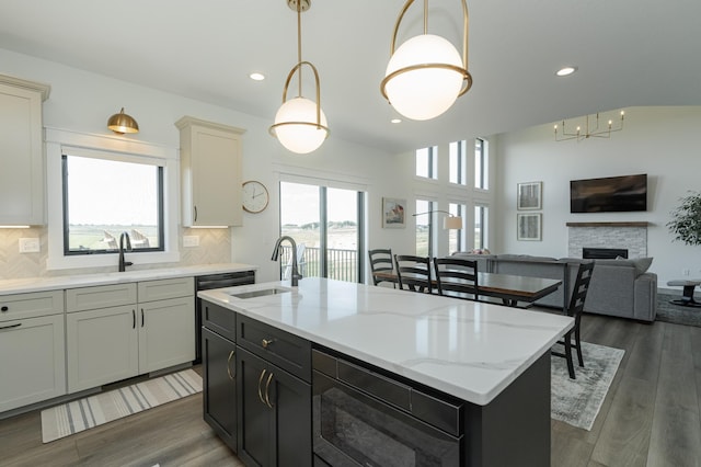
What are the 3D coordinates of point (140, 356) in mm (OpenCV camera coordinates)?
(-1829, 1074, 2891)

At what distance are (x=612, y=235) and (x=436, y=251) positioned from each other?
4.10 metres

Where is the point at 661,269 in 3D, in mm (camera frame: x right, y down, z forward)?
(6596, 756, 7043)

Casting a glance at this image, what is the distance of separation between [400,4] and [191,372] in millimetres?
3505

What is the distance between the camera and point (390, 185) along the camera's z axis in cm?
632

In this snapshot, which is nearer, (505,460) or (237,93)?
(505,460)

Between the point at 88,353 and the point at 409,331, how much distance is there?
2706 millimetres

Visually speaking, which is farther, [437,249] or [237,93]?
[437,249]

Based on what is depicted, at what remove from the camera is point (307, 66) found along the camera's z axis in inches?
115

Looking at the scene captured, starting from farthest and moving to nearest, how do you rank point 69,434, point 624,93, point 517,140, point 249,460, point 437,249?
point 517,140
point 437,249
point 624,93
point 69,434
point 249,460

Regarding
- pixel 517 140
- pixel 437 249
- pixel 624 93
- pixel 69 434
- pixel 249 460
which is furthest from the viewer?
pixel 517 140

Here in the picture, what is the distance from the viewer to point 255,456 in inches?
66.3

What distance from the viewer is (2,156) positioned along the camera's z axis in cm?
244

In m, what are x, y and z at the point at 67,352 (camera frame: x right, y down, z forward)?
(-2.16, 0.91, 2.53)

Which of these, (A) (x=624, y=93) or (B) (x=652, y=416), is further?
(A) (x=624, y=93)

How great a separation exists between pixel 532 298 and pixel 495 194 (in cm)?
786

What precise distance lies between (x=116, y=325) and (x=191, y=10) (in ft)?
8.12

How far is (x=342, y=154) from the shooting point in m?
5.36

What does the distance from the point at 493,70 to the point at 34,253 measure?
14.1 ft

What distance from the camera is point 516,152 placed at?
31.0ft

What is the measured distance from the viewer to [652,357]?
11.0 feet

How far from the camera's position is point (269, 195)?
14.4ft

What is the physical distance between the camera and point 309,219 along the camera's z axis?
16.7ft
